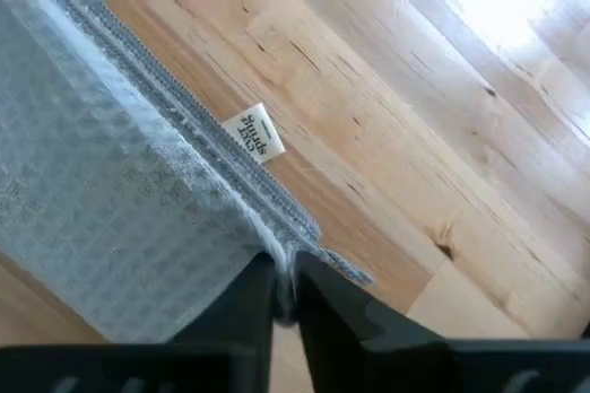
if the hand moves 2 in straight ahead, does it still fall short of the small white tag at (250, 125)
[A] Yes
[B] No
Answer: A
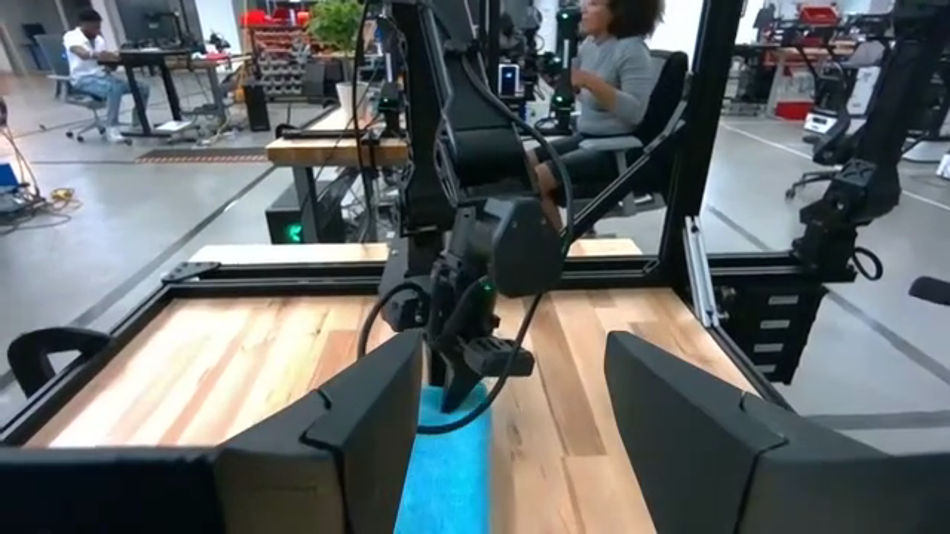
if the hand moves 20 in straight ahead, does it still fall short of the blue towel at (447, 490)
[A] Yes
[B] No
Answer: B
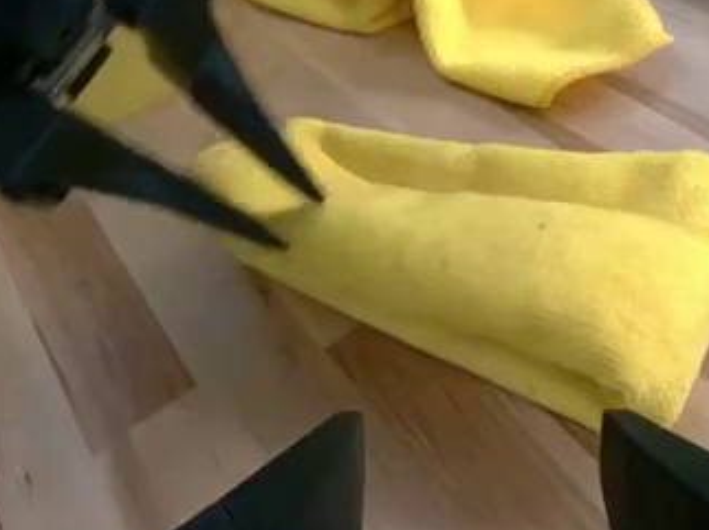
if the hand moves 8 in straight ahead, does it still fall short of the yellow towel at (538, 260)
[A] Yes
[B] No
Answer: B
